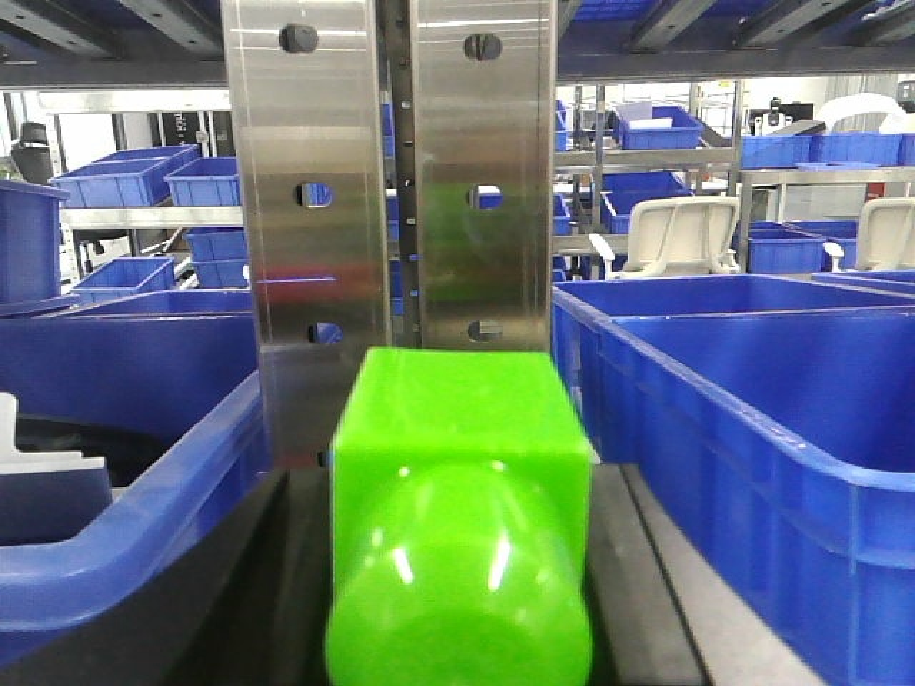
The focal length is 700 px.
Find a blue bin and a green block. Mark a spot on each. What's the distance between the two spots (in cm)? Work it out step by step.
Blue bin: pixel (744, 430), depth ≈ 30.7 cm
Green block: pixel (458, 430), depth ≈ 8.8 cm
Difference across the image ≈ 13.5 cm
Depth difference = 30.7 - 8.8 = 21.9 cm
Straight-line distance = √(difference across the image² + depth difference²) = √(13.5² + 21.9²) = 25.7 cm
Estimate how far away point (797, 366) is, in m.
0.66
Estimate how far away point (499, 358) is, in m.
0.12
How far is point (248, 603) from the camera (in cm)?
8.5
